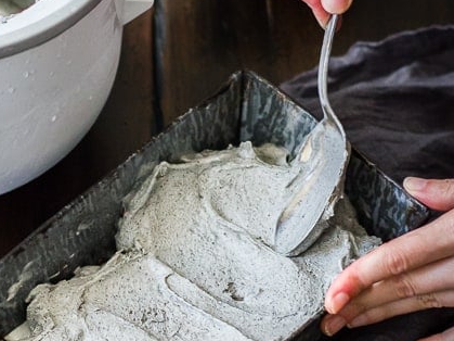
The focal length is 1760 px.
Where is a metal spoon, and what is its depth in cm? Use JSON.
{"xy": [315, 169], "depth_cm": 85.8}
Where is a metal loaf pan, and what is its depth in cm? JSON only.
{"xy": [95, 245], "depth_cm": 86.5}
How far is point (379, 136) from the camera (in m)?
0.949
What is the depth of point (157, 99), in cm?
97.6
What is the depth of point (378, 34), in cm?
101.6
